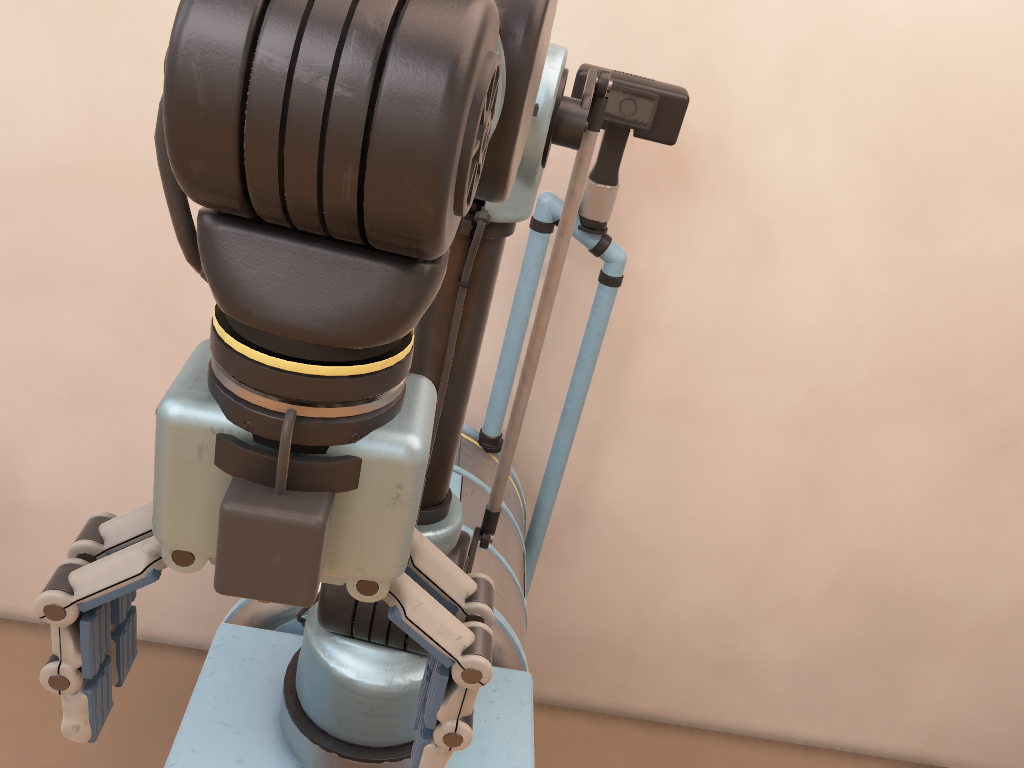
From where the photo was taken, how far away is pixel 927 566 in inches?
71.72

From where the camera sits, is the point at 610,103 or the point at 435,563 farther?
the point at 610,103

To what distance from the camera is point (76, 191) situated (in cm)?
147.4

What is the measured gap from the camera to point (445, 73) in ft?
0.765

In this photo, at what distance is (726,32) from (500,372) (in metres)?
0.600

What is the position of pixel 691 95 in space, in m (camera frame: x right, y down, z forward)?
(0.265, -0.427, 1.406)

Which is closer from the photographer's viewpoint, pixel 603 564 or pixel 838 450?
pixel 838 450

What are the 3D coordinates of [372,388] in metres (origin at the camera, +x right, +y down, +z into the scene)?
(-0.042, 0.001, 0.288)

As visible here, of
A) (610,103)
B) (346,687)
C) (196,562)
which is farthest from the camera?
(610,103)

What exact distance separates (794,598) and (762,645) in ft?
0.430

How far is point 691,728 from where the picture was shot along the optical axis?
2.022m

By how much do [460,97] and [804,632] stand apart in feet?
6.095

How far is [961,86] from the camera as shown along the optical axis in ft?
4.594

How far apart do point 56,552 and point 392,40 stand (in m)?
1.823

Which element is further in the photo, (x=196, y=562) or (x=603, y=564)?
(x=603, y=564)

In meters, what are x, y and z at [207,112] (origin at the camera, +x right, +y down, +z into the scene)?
(-0.076, -0.068, 0.238)

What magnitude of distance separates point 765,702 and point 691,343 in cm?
86.5

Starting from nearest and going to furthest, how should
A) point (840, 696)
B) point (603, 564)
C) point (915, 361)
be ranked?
point (915, 361)
point (603, 564)
point (840, 696)

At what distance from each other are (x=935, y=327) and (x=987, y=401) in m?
0.185

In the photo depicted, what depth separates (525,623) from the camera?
1416 millimetres

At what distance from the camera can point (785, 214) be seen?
1.492 meters

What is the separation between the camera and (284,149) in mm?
240

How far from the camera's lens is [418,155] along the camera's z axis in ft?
0.777
